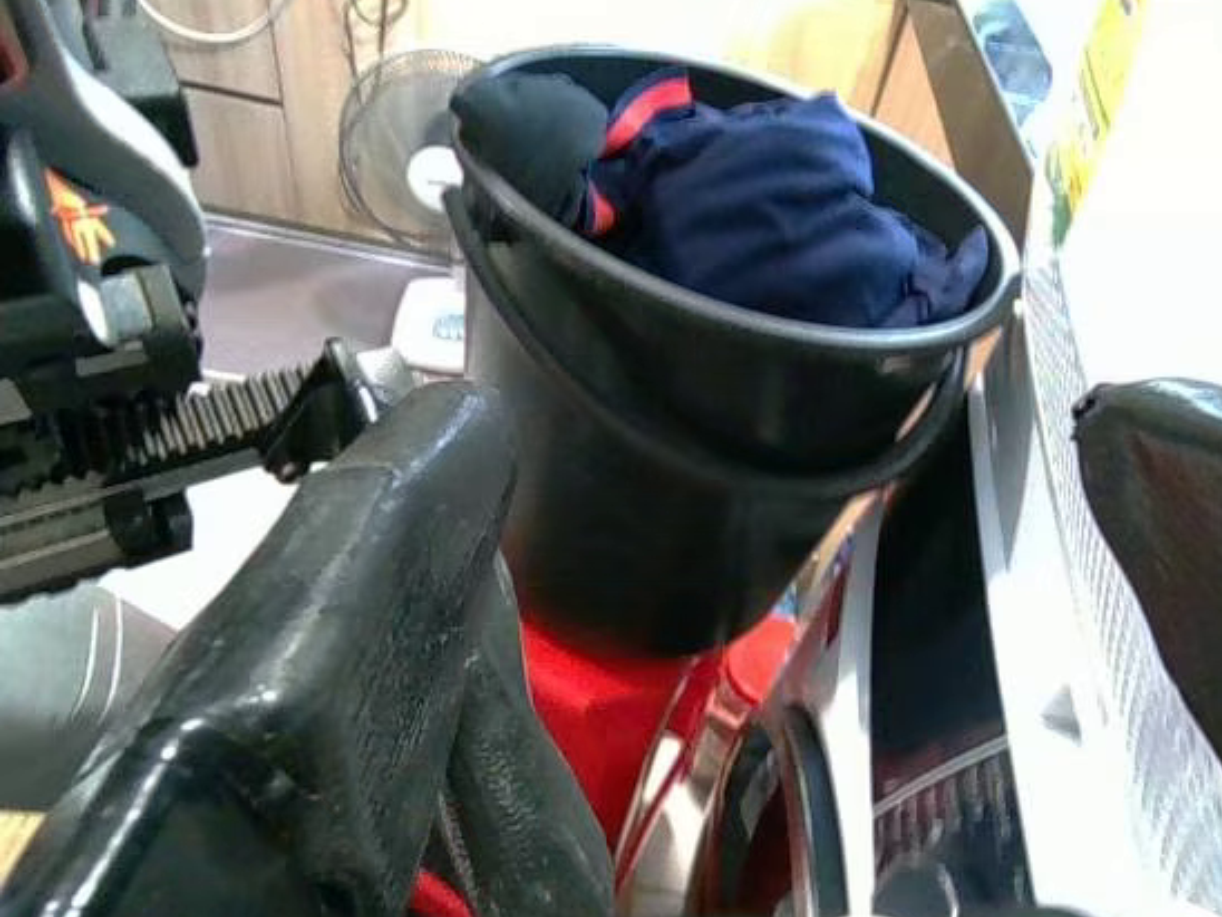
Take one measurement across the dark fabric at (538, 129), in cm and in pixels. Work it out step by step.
Physical size ~ 6.7 cm
Edge pixels: (475, 76), (585, 168)
Size in the image = sqrt((585 - 475)**2 + (168 - 76)**2) = 143 px
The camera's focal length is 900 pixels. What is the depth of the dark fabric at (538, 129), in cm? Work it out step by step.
Depth = focal length * physical size / size in the image = 900 * 6.7 / 143 = 42.2 cm
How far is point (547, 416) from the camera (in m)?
0.412
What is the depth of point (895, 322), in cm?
44.0
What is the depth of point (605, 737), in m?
0.525
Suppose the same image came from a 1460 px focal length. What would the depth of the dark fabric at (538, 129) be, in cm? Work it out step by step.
Depth = focal length * physical size / size in the image = 1460 * 6.7 / 143 = 68.4 cm
